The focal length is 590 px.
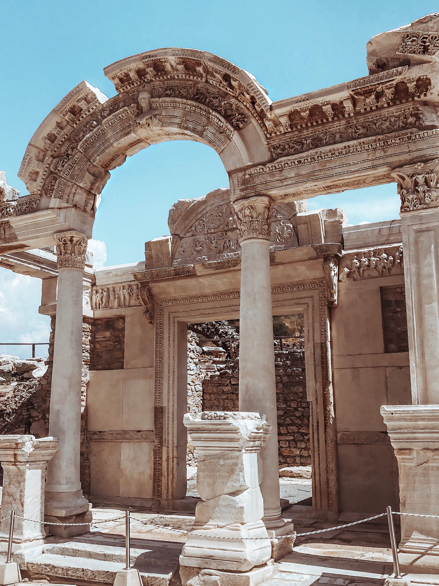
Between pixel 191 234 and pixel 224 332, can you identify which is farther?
pixel 224 332

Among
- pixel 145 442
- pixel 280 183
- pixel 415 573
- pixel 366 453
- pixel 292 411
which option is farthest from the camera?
pixel 292 411

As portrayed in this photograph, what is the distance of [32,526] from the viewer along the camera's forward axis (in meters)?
6.92

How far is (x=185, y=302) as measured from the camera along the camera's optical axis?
10967 millimetres

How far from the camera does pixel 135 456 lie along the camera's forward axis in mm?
10820

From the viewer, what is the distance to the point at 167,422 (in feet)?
34.8

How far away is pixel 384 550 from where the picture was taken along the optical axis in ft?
22.0

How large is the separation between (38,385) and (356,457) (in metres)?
7.18

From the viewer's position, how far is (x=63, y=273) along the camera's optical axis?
8.36 metres

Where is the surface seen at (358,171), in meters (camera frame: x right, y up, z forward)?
(1.56, 1.36, 6.70)

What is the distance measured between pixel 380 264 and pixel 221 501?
489cm

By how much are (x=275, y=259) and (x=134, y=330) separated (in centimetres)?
324

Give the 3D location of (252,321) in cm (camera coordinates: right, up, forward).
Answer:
(38, -34, 686)

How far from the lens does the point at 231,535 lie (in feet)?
18.5

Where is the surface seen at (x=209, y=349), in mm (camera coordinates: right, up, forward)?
(-291, -1699, 17703)

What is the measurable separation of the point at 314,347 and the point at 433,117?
409 cm

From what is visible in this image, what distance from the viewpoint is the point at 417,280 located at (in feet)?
20.1

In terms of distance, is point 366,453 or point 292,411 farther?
point 292,411

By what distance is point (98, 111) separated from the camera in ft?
27.8

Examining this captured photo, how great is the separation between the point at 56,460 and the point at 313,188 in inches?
187

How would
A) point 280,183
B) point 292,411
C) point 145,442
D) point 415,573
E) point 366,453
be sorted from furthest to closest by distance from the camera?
point 292,411
point 145,442
point 366,453
point 280,183
point 415,573

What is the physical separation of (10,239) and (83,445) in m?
4.41

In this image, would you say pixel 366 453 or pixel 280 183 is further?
pixel 366 453
